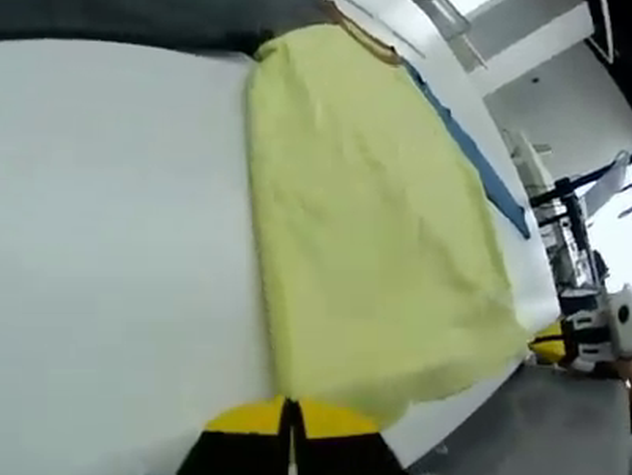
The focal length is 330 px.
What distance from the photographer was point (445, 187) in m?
0.34

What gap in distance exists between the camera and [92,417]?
81 millimetres

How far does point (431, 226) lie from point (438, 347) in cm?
10.5

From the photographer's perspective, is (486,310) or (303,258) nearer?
(303,258)

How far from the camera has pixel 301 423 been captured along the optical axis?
9.4 centimetres

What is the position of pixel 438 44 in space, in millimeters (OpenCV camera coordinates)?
(378, -580, 830)

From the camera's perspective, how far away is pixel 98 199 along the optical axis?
11.1cm

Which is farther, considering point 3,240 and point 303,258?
point 303,258

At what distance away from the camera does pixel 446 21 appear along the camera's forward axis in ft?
7.25

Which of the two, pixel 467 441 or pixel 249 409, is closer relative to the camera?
pixel 249 409

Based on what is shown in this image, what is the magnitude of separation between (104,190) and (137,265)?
0.04 metres

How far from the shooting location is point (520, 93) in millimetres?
4113

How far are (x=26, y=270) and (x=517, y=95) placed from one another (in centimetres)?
569.1

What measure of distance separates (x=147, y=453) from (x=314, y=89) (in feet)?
0.81

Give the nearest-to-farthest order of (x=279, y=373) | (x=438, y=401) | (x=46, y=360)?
(x=46, y=360) < (x=279, y=373) < (x=438, y=401)

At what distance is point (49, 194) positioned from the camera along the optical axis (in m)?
0.10

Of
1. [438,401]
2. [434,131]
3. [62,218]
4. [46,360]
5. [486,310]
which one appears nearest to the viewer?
[46,360]

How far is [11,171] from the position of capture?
0.09 metres

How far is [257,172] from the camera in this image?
0.17 m

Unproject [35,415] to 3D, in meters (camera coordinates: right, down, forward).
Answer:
(-0.092, 0.058, 0.068)

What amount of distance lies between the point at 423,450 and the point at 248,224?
18.2 cm

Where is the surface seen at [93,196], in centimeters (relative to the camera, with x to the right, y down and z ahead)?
(-8.8, -1.8, 11.0)

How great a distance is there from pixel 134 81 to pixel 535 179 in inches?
95.59
